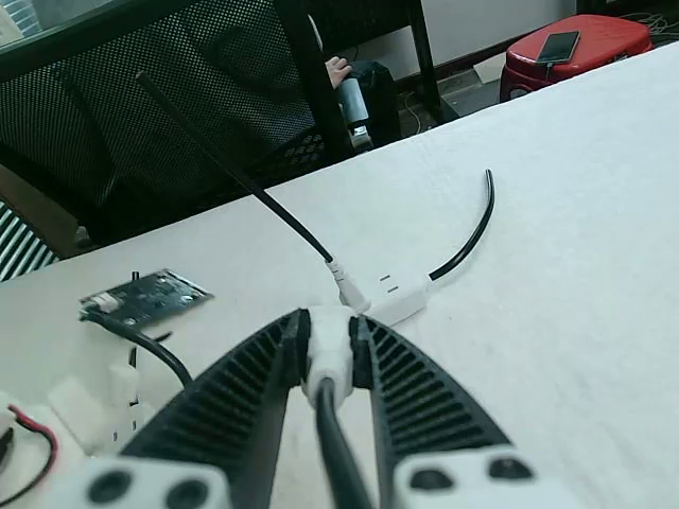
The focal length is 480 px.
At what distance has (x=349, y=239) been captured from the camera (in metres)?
0.359

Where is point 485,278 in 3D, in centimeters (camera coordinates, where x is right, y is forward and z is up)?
(8.2, 29.4, -1.4)

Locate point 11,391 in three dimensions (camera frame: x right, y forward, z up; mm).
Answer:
(-250, 350, -100)

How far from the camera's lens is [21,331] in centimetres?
40.4

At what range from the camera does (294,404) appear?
0.886ft

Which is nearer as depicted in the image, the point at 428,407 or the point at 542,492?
the point at 542,492

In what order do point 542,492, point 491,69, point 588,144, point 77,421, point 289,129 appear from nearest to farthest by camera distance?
point 542,492 < point 77,421 < point 588,144 < point 289,129 < point 491,69

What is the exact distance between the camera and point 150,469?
0.073 meters

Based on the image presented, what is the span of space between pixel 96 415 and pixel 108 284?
0.451ft

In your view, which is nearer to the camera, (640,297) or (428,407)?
(428,407)

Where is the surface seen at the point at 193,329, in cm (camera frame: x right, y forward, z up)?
(-11.2, 34.1, -5.3)

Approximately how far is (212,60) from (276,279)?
300 millimetres

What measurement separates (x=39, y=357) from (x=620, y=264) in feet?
1.348

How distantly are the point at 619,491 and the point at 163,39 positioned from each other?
0.530m

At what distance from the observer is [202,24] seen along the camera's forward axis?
49.0cm

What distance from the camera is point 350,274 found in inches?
13.09

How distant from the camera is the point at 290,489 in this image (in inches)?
9.31

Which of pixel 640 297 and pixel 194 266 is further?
pixel 194 266

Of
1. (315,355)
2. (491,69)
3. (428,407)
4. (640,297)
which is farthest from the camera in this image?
(491,69)

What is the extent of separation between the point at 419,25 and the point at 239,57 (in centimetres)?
110.5

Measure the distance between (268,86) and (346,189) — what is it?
228mm

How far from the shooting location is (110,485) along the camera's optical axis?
7.1 cm

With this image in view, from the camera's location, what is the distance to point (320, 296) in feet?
1.069
